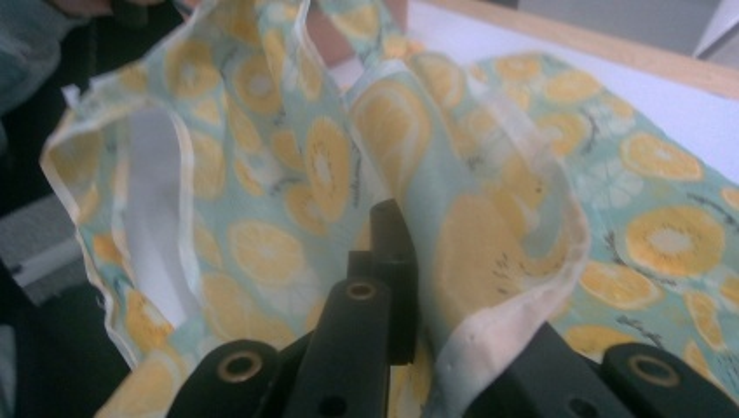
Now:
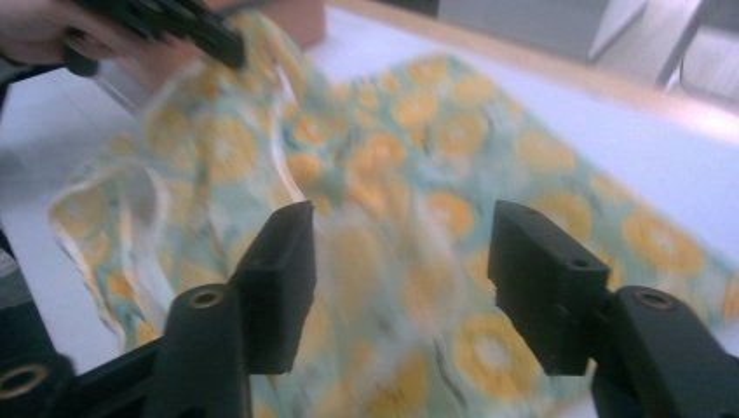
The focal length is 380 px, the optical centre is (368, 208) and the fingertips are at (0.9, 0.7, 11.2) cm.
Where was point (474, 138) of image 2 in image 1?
[573, 138]
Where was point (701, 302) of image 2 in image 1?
out of view
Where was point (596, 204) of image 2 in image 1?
[728, 223]
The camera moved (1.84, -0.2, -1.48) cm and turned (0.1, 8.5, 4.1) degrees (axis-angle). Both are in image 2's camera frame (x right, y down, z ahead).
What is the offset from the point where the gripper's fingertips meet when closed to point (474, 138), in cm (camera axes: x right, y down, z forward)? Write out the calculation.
Same point in image 1: (573, 138)
Lens distortion: small
With the camera's turn undone = (573, 138) rotated by (-0.1, -8.5, -4.1) degrees = (500, 131)
Disparity in x = 500 - 474 = 26 px
Pixels from centre = 500 - 368 = 132 px
Depth = (focal length * move right - pixels from centre * move ahead) / disparity = (380 * 1.84 - 132 * (-1.48)) / 26 = (699.2 - (-195.36)) / 26 = 894.56 / 26 = 34.4 cm
Right of the camera = (x - centre x) * depth / focal length = (474 - 368) * 34.4 / 380 = 9.6 cm
Down from the camera = (y - centre y) * depth / focal length = (138 - 208) * 34.4 / 380 = -6.3 cm
Offset = (right, down, depth) - fingertips = (9.6, -6.3, 34.4) - (0.9, 0.7, 11.2) = (8.7, -7.0, 23.2) cm
Between the fingers? no
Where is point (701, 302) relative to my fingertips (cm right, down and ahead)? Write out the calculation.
Same point in image 1: out of view, so can't triangulate
Depth by eye ≈ 24.1 cm
Right of the camera ≈ 21.3 cm
Down from the camera ≈ 6.0 cm
Offset = (right, down, depth) - fingertips = (21.3, 6.0, 24.1) - (0.9, 0.7, 11.2) = (20.4, 5.3, 12.9) cm
Between the fingers? no
